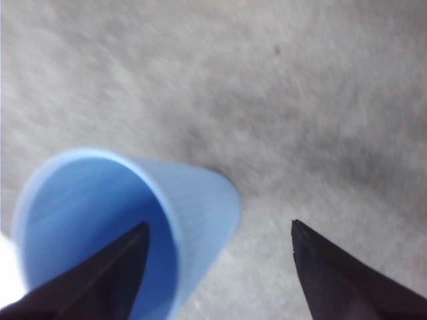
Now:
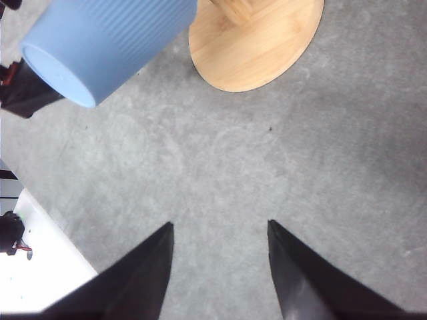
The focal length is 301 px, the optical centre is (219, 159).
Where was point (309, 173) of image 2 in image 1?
[336, 114]
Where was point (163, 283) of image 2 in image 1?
on the gripper
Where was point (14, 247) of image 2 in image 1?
out of view
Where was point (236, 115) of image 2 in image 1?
[224, 31]
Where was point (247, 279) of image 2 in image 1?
[242, 257]
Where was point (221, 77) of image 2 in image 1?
out of view
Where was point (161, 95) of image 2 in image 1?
[102, 2]
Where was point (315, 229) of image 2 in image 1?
[341, 190]
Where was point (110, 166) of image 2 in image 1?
[27, 106]
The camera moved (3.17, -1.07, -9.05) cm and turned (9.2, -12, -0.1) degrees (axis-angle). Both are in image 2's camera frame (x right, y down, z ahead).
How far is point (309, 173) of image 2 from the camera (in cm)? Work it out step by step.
Same point in image 1: (336, 114)
Lens distortion: small
Without the rotation = (336, 114) rotated by (-9.2, 12, 0.1) degrees = (414, 161)
Disparity in x = 414 − 309 = 105 px
Pixels from centre = 414 − 219 = 195 px
Depth = (focal length × move right − pixels from centre × move ahead) / disparity = (301 × 3.17 − 195 × (-9.05)) / 105 = (954.17 − (-1764.75)) / 105 = 2718.92 / 105 = 25.9 cm
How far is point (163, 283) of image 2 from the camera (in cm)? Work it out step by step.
Same point in image 1: it moves with the camera, so can't triangulate
Depth ≈ 10.7 cm
